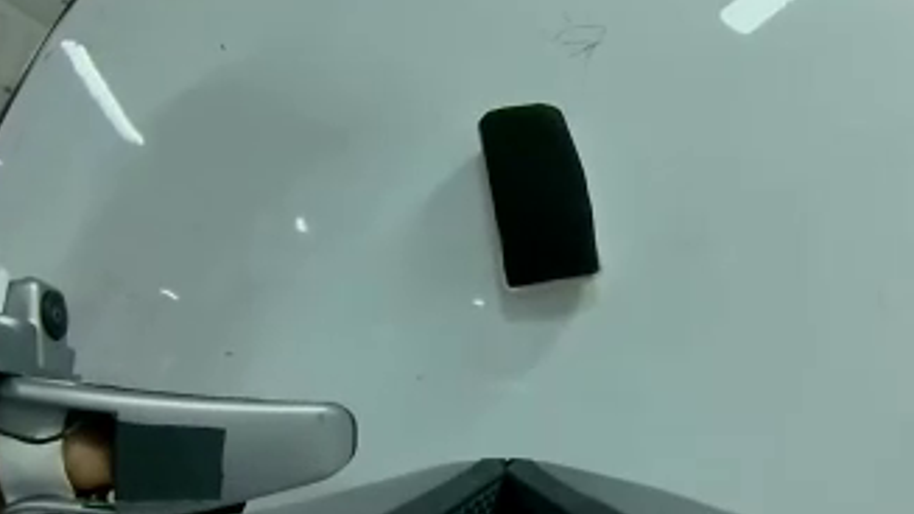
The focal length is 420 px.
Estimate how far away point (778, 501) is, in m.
0.203
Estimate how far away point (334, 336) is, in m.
0.232
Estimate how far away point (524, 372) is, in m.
0.227
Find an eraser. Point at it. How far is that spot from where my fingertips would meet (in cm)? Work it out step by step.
Where the fingertips would meet: pixel (492, 469), depth ≈ 10.7 cm
Eraser: pixel (538, 194), depth ≈ 23.7 cm
Ahead = object depth − fingertip depth = 23.7 − 10.7 = 13.0 cm
Right of the fingertips ≈ 1.8 cm
Down from the fingertips ≈ -9.7 cm
Distance = √(ahead² + right² + down²) = √(13.0² + 1.8² + (-9.7)²) = 16.3 cm
